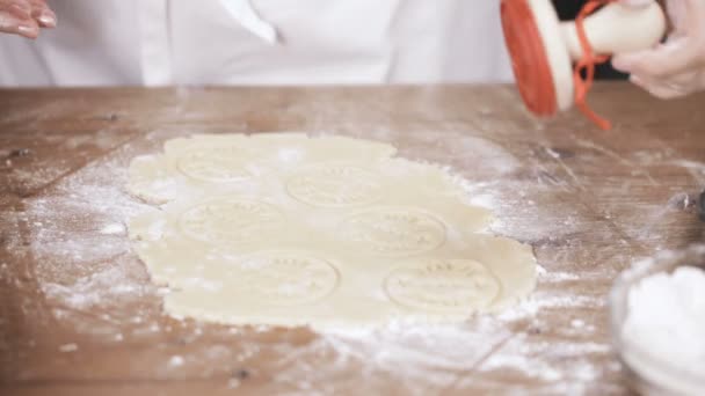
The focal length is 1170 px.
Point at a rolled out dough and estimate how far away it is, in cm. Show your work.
Location: (317, 234)
Endpoints: (129, 189), (532, 265)
Size in the image = √((532 - 129)² + (265 - 189)²) = 410 px
True size ≈ 26.0 cm
Distance from the camera = focal length · true size / size in the image = 1170 · 26.0 / 410 = 74.2 cm
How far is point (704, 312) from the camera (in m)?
0.598
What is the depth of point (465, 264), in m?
0.710
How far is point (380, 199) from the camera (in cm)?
78.9
